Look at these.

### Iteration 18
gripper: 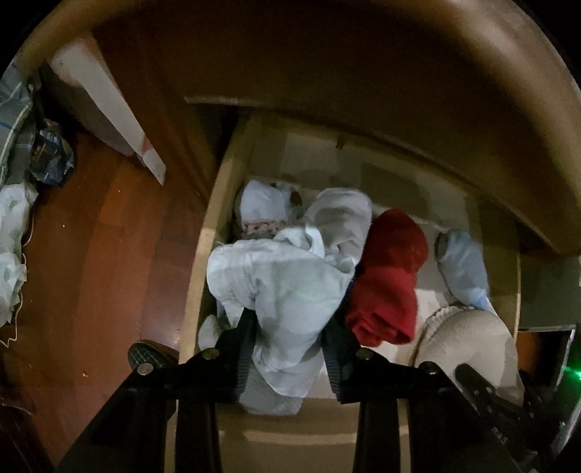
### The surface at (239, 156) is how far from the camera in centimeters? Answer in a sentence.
The surface at (239, 156) has a depth from the camera of 16.3 centimetres.

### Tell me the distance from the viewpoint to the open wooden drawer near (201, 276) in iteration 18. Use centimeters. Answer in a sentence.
In camera coordinates, the open wooden drawer near (201, 276) in iteration 18 has a depth of 13.4 centimetres.


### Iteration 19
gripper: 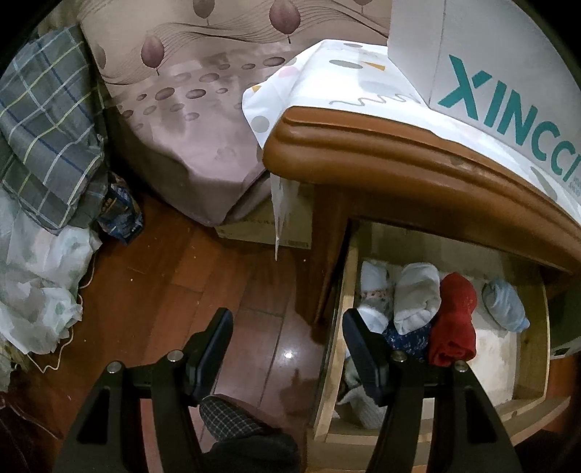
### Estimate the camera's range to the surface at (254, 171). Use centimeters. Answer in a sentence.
The range from the camera to the surface at (254, 171) is 42.3 centimetres.

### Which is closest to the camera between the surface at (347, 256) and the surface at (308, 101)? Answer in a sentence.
Weighing the surface at (347, 256) against the surface at (308, 101) for camera distance, the nearer is the surface at (308, 101).

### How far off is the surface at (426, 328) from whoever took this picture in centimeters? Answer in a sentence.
The distance from the camera to the surface at (426, 328) is 21.4 centimetres.

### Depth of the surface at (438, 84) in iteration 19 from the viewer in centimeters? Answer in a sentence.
The surface at (438, 84) in iteration 19 appears at a camera distance of 8.6 centimetres.

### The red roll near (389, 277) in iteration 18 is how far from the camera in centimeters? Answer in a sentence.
The photo places the red roll near (389, 277) in iteration 18 at a depth of 14.7 centimetres.


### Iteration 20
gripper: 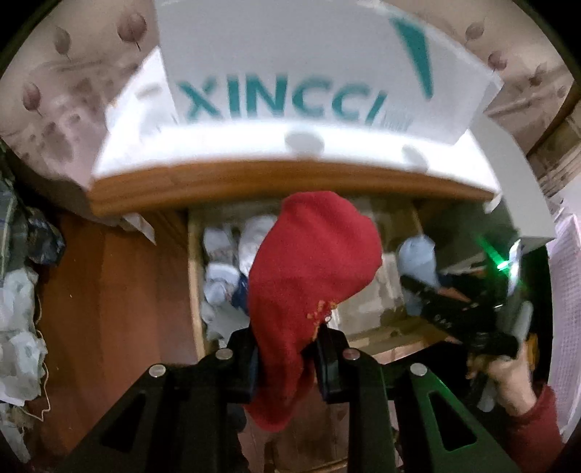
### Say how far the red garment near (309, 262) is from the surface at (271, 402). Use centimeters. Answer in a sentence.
The vector from the red garment near (309, 262) to the surface at (271, 402) has a length of 7.4 centimetres.

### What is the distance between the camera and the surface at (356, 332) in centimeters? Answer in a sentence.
The range from the camera to the surface at (356, 332) is 34.4 centimetres.

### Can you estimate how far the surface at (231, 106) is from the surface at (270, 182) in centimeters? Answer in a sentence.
The distance from the surface at (270, 182) to the surface at (231, 106) is 7.1 centimetres.

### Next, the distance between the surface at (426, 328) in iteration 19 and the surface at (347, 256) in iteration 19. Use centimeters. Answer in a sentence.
The vector from the surface at (426, 328) in iteration 19 to the surface at (347, 256) in iteration 19 has a length of 13.1 centimetres.

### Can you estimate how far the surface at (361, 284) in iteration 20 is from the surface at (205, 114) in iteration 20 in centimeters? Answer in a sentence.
As the crow flies, the surface at (205, 114) in iteration 20 to the surface at (361, 284) in iteration 20 is 16.8 centimetres.

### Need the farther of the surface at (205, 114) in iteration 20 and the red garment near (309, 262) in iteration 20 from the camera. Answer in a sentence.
Comparing how far the surface at (205, 114) in iteration 20 and the red garment near (309, 262) in iteration 20 are from the camera, the farther is the surface at (205, 114) in iteration 20.

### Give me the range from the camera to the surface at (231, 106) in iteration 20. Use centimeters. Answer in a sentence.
The depth of the surface at (231, 106) in iteration 20 is 14.5 centimetres.

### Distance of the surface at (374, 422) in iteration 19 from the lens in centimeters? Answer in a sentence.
The surface at (374, 422) in iteration 19 sits 16.0 centimetres from the camera.

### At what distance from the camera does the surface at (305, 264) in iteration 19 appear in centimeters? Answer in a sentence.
The range from the camera to the surface at (305, 264) in iteration 19 is 59.7 centimetres.

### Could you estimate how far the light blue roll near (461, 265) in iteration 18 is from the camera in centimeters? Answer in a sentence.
In camera coordinates, the light blue roll near (461, 265) in iteration 18 has a depth of 19.6 centimetres.

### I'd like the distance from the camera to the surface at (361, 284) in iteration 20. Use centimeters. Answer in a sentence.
The photo places the surface at (361, 284) in iteration 20 at a depth of 9.5 centimetres.

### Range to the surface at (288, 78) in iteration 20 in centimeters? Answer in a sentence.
The surface at (288, 78) in iteration 20 appears at a camera distance of 12.7 centimetres.

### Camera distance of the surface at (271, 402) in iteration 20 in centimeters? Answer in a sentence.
Along the camera's viewing axis, the surface at (271, 402) in iteration 20 is 9.4 centimetres out.

